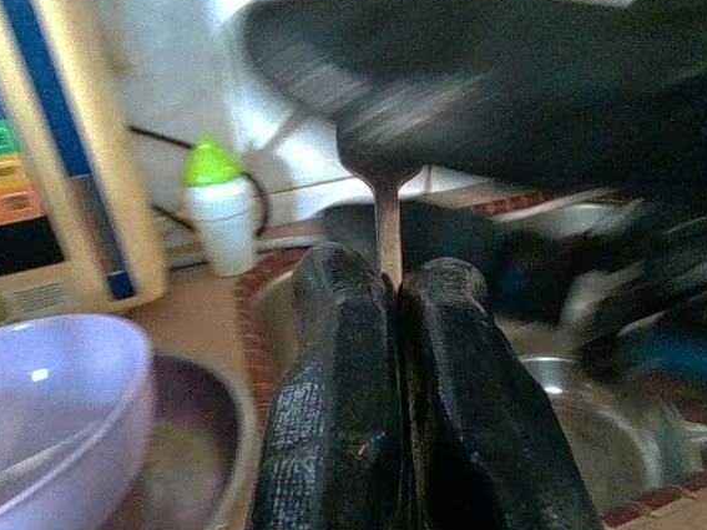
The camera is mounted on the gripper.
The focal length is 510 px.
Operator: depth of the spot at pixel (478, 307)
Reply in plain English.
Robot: The range from the camera to the spot at pixel (478, 307) is 79 millimetres.
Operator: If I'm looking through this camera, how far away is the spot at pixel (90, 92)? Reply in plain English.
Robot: By my estimate, the spot at pixel (90, 92) is 298 millimetres from the camera.
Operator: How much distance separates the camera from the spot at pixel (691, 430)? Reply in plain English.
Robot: The spot at pixel (691, 430) has a depth from the camera of 306 millimetres.
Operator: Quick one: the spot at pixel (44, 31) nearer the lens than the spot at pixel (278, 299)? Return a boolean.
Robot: True
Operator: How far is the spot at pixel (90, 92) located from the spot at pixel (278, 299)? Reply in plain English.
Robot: The 3D distance between the spot at pixel (90, 92) and the spot at pixel (278, 299) comes to 206 millimetres.
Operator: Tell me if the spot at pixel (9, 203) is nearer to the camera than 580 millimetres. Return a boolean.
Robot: True
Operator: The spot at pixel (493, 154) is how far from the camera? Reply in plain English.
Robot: By my estimate, the spot at pixel (493, 154) is 78 millimetres from the camera.
